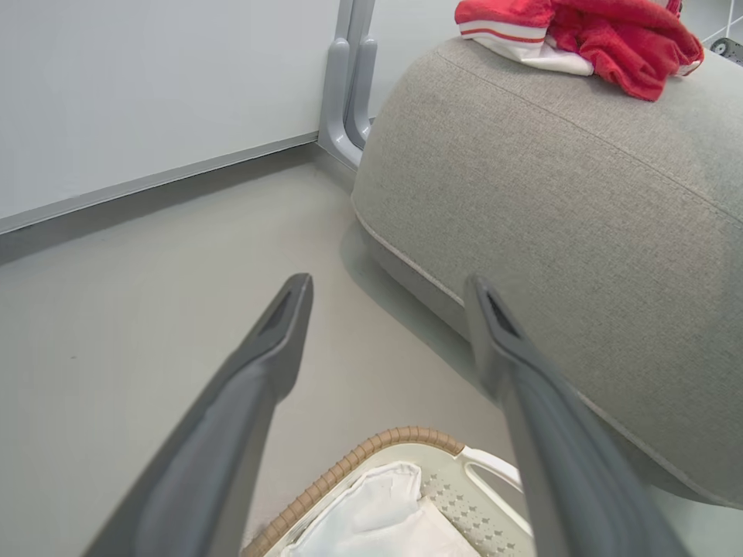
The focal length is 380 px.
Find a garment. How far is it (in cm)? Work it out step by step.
Pixel: (619, 39)
Edge pixels: (491, 50), (702, 50)
Apparent size = 702 - 491 = 211 px
Real size: about 17.7 cm
Distance = focal length * real size / apparent size = 380 * 17.7 / 211 = 31.9 cm
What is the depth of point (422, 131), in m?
0.378
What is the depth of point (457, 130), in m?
0.355
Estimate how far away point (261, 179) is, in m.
0.677
